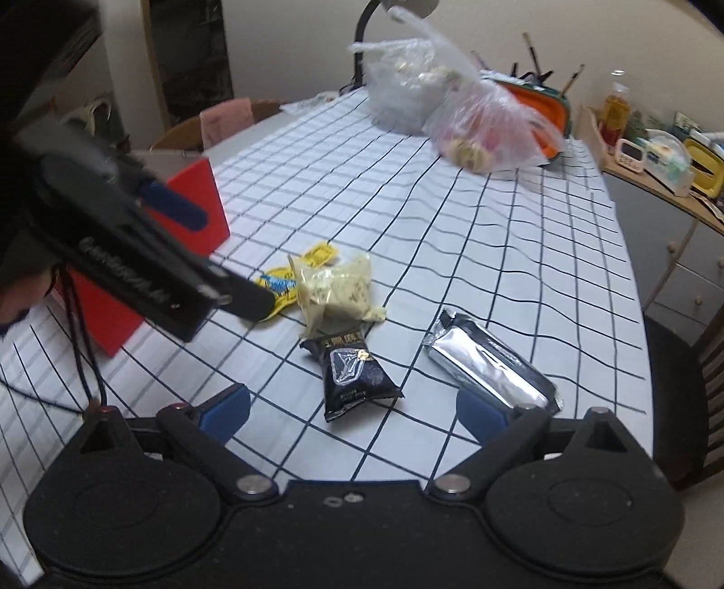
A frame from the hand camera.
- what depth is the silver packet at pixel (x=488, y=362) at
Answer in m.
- 0.232 m
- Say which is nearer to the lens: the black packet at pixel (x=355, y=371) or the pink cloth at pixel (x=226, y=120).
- the black packet
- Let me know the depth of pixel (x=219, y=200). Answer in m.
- 0.345 m
